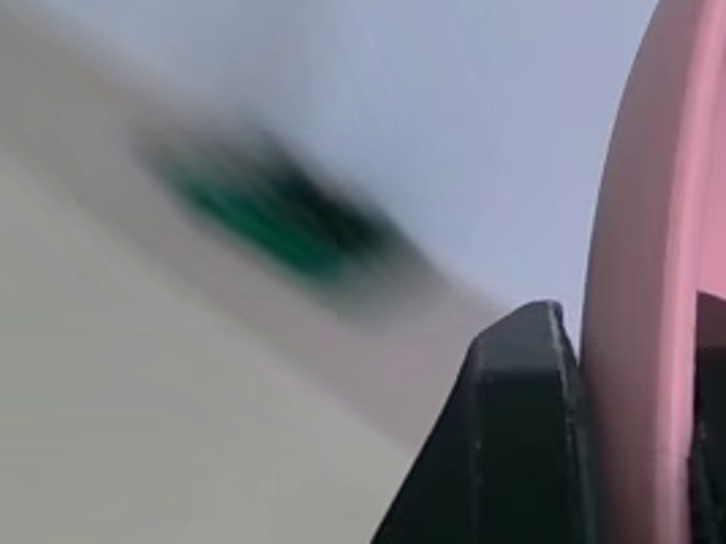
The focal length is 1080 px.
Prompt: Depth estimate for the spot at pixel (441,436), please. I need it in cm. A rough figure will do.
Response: 7 centimeters from the camera.

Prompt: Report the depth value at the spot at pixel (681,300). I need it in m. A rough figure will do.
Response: 0.07 meters from the camera.

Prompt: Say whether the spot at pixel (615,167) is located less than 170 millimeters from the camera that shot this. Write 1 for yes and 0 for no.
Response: 1

